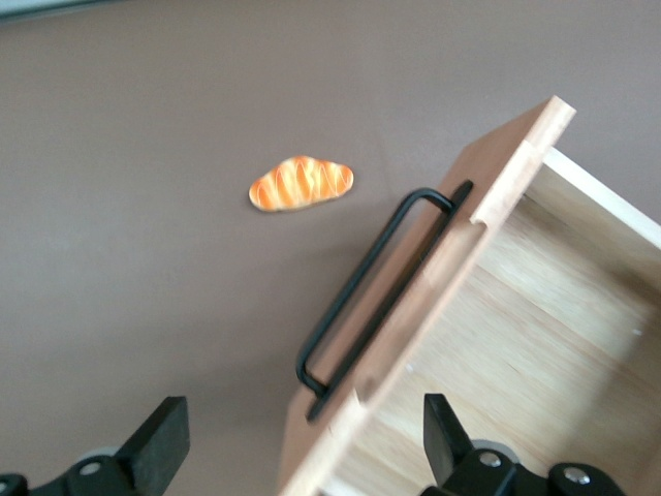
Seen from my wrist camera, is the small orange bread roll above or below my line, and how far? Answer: It's 0.085 m up.
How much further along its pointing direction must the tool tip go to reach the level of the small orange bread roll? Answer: 0.373 m ahead.
